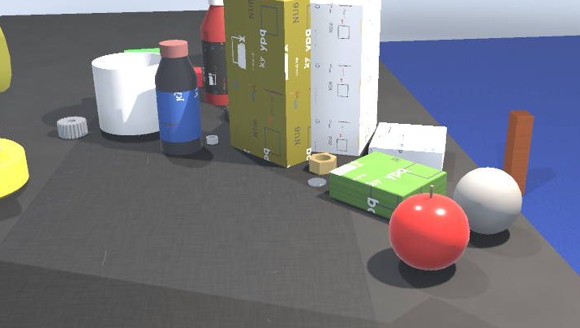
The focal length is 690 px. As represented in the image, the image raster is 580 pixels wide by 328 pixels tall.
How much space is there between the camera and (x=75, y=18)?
5.128ft

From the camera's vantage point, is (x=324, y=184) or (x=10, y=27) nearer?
(x=324, y=184)

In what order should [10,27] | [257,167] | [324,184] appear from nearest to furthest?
[324,184] → [257,167] → [10,27]

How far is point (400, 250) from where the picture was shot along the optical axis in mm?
518

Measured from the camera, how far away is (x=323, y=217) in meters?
0.619

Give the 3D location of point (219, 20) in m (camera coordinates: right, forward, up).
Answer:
(-0.092, 0.900, 0.187)

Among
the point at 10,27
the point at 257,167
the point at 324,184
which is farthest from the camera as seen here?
the point at 10,27

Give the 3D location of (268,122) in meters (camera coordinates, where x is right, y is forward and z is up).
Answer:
(-0.022, 0.729, 0.044)

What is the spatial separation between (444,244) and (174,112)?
362 mm

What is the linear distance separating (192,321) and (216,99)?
0.501 metres

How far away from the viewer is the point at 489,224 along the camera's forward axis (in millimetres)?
560

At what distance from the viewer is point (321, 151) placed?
767mm

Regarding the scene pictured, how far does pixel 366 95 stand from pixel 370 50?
0.050 meters

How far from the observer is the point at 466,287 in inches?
19.99

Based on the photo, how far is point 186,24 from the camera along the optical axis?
58.18 inches

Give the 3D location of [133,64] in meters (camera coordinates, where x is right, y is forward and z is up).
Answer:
(-0.200, 0.887, 0.127)

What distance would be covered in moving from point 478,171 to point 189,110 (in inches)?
12.96

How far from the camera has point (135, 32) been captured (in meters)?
1.403

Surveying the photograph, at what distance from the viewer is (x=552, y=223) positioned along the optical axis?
8.184ft

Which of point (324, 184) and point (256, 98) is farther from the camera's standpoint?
point (256, 98)

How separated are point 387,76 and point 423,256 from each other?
599mm

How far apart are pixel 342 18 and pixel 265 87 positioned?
0.106 m
